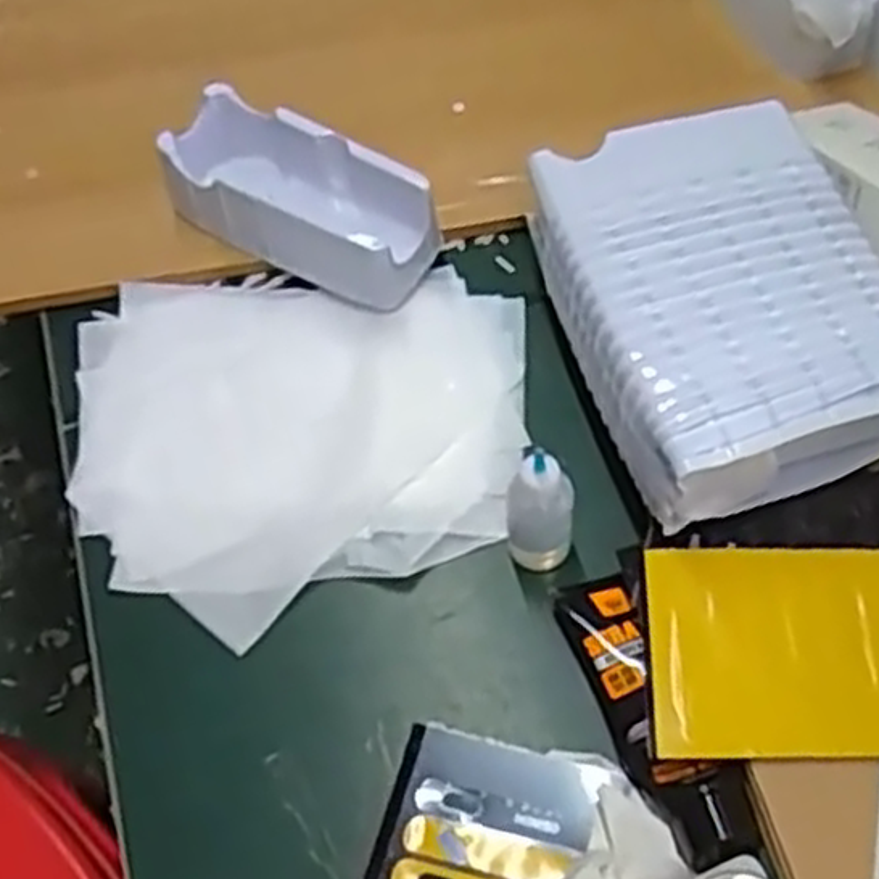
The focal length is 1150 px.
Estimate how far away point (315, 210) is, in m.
0.677
